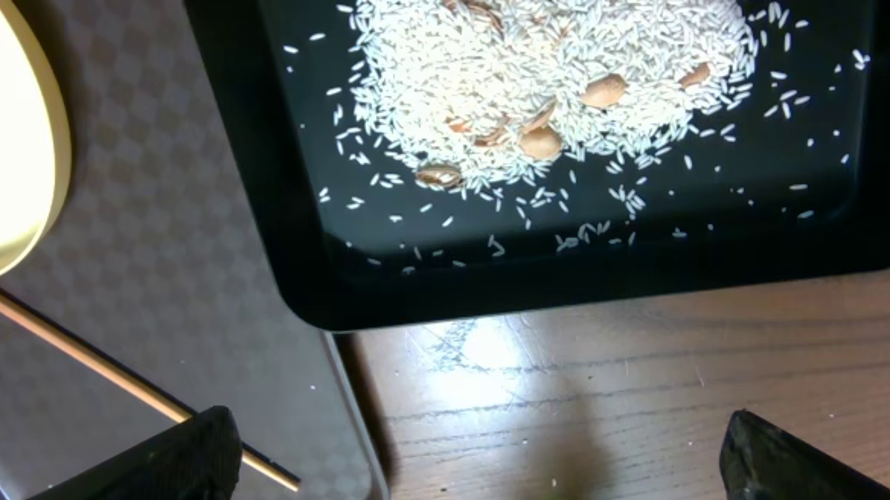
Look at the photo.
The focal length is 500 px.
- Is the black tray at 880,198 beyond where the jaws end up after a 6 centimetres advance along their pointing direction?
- Yes.
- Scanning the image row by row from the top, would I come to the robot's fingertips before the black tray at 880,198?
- No.
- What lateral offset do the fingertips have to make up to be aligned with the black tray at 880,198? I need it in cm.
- 17 centimetres right to line up with the black tray at 880,198.
